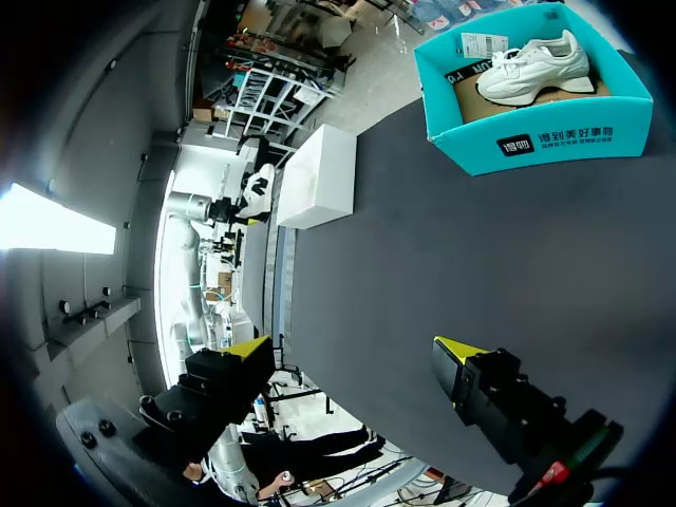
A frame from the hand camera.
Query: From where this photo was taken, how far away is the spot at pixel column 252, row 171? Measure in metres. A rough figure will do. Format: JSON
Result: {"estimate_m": 3.23}
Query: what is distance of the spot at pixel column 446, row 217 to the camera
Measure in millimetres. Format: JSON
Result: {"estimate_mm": 435}
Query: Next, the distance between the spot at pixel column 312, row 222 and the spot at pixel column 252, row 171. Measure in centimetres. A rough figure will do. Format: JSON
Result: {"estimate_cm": 312}
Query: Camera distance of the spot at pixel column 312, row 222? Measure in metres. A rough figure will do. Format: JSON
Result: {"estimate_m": 0.85}
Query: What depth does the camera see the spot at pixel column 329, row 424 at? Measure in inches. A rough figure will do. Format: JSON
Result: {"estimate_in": 87}
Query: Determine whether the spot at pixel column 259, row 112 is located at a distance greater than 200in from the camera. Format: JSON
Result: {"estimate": false}
